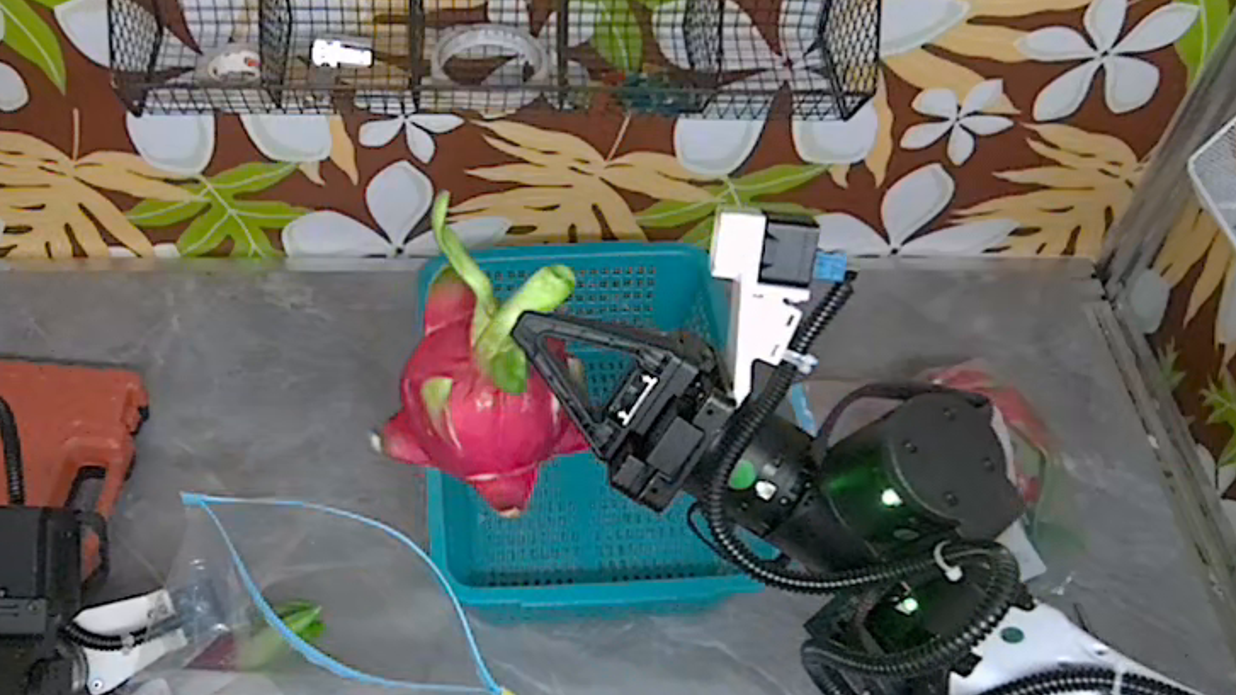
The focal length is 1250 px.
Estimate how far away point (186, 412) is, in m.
1.12
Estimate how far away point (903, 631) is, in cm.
57.4
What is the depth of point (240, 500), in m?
1.06
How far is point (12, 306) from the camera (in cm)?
120.0
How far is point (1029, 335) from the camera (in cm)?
117.8
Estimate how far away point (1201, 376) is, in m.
1.14
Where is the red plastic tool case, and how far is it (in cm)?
(67, 425), 103.5 cm
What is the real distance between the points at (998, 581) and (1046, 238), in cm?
77.7
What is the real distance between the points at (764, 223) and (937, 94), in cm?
64.0
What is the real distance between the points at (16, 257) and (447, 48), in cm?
54.0
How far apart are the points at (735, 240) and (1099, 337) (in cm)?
79.1
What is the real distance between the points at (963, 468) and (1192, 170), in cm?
52.3
